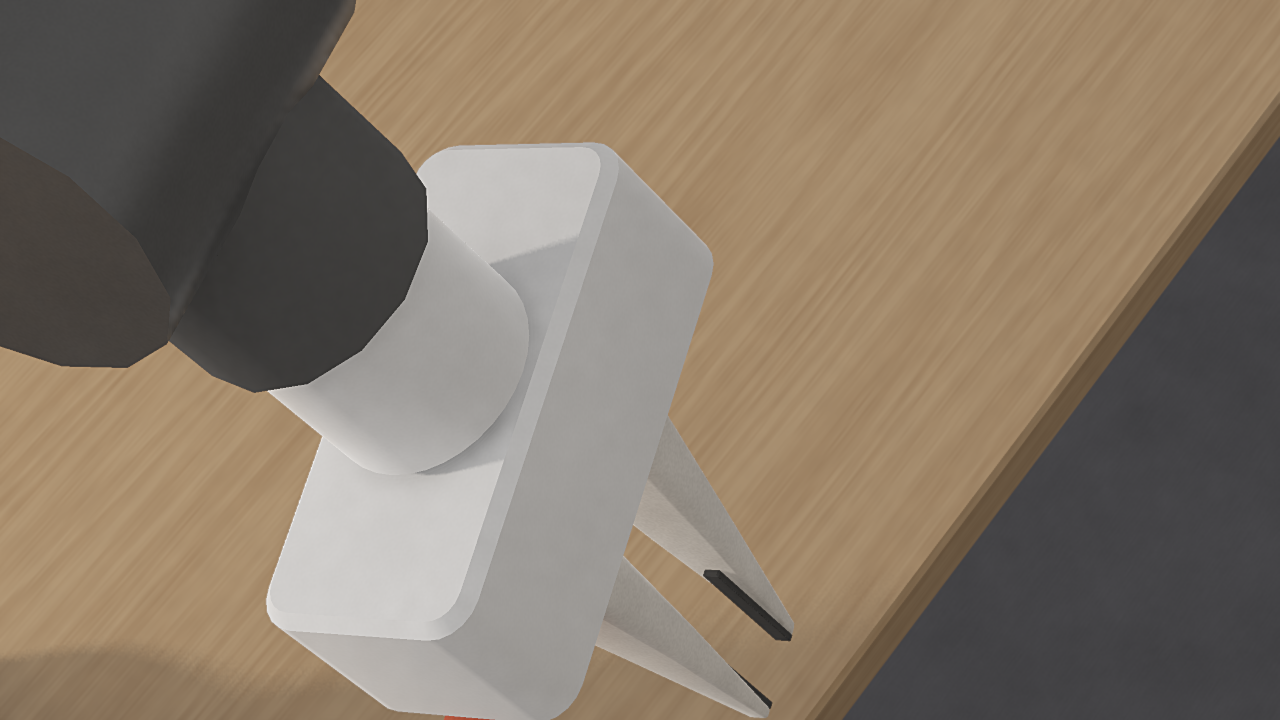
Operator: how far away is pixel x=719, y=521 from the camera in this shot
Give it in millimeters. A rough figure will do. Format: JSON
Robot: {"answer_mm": 826}
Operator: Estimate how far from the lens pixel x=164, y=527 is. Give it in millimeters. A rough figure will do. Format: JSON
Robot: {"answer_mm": 1246}
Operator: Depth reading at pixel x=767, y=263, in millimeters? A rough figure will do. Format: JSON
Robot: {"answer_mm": 1293}
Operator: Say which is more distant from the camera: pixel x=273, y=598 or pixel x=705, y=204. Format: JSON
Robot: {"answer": "pixel x=705, y=204"}
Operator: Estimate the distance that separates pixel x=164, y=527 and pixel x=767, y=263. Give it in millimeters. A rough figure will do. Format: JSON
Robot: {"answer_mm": 223}
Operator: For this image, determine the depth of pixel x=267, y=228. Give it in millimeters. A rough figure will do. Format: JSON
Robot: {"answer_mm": 680}
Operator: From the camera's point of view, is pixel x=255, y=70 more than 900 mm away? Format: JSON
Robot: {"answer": false}
